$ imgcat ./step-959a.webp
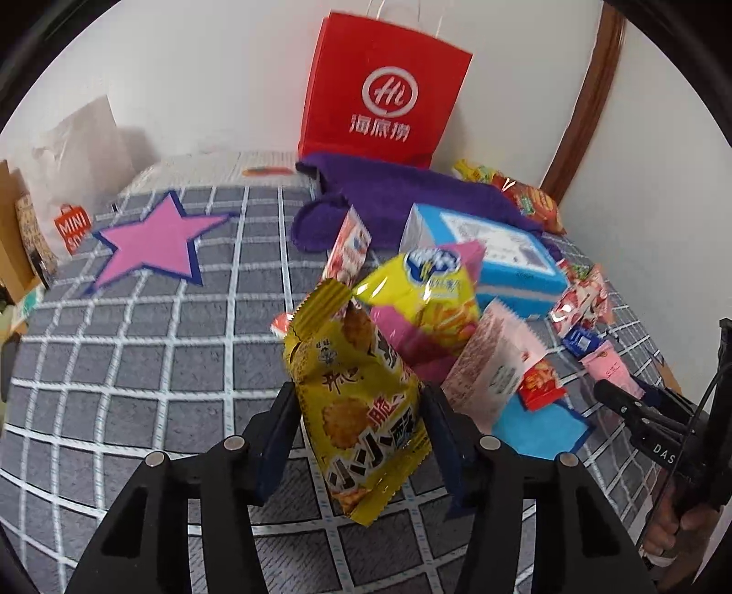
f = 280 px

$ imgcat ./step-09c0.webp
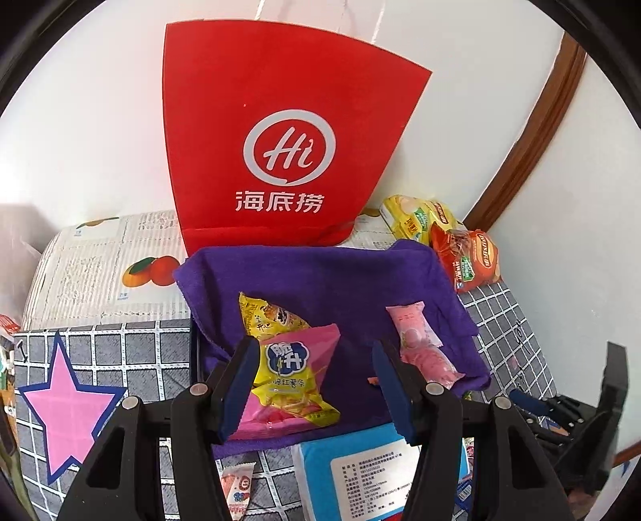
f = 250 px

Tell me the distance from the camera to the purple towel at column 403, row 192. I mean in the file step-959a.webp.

About 15.4 inches.

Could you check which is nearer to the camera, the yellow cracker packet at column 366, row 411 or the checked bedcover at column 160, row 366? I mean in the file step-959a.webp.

The yellow cracker packet.

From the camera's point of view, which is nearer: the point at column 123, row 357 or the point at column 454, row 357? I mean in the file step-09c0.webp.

The point at column 123, row 357.

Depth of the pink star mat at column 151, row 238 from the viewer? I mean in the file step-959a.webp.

About 8.5 inches.

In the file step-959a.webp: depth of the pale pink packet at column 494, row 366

About 5.9 inches.

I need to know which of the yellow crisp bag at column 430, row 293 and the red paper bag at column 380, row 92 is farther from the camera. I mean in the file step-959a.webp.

The red paper bag.

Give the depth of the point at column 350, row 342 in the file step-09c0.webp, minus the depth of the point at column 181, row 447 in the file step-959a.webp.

6.1 inches.

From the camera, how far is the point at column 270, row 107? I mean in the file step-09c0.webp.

About 6.2 inches.

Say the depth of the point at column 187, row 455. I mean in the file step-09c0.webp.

About 1.7 inches.

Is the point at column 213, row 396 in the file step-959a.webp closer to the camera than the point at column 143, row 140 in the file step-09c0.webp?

Yes.

